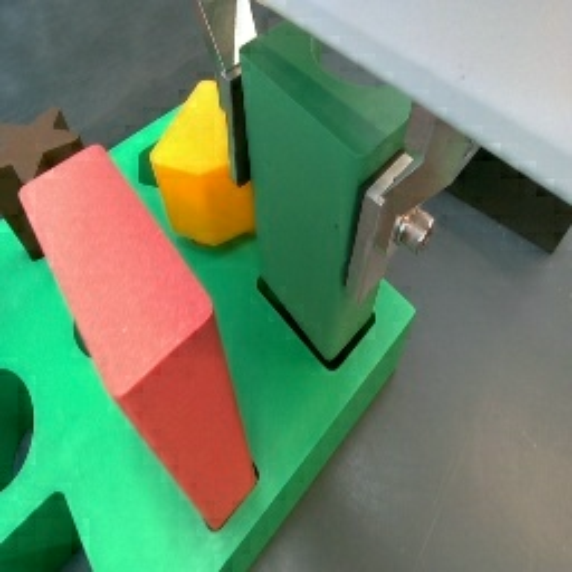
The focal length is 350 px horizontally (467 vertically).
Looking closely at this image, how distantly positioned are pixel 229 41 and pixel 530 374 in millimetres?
231

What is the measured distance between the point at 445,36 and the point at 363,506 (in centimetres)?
18.0

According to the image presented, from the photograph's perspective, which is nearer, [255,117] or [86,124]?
[255,117]

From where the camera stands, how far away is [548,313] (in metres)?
0.243

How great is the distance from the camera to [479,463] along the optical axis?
0.654 ft

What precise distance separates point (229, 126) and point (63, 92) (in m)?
0.242

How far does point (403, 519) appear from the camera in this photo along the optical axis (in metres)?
0.188

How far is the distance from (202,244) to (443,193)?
214 millimetres

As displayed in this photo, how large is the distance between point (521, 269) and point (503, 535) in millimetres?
149

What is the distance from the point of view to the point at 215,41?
12.7 cm

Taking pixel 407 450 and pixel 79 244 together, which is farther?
pixel 407 450

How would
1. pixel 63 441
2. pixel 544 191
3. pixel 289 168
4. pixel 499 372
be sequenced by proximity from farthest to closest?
pixel 544 191 → pixel 499 372 → pixel 63 441 → pixel 289 168

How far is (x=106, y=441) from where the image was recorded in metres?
0.165

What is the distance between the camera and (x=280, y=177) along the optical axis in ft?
0.463

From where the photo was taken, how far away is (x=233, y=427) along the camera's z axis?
0.110 metres

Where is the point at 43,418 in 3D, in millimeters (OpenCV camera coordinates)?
(-116, 48, 171)

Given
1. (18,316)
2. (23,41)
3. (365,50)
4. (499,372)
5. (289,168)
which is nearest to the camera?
(365,50)

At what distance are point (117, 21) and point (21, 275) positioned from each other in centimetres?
21.4

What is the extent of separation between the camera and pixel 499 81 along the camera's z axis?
0.191ft

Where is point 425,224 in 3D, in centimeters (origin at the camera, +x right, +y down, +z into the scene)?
(4.8, -1.6, 11.5)

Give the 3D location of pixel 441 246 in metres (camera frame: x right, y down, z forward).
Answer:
(0.128, -0.025, 0.275)

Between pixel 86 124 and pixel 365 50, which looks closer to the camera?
pixel 365 50

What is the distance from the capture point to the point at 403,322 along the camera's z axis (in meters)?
0.188
